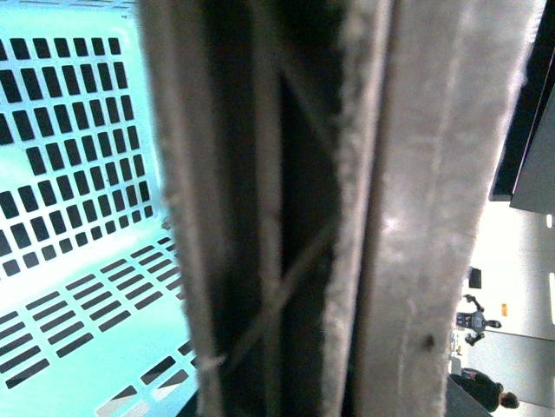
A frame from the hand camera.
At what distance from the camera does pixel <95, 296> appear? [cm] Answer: 28.2 cm
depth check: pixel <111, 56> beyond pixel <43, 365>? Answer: yes
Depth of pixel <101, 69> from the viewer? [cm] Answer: 27.5 cm
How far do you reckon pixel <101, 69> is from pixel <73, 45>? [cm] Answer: 2.5 cm
